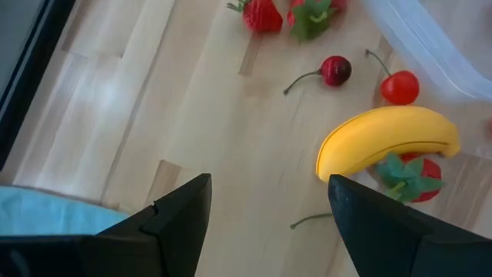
fingers -> the banana: lateral, vertical, depth? Roughly is fine. -> 87mm to the right; 7mm up; 57mm forward
How far forward is the strawberry at pixel (409, 173), measured from the fingertips along where the gripper points? Roughly is fine. -> 45mm
In the photo, does the strawberry at pixel (409, 173) appear to the left of the hand? Write 1 for yes and 0 for no. -> 0
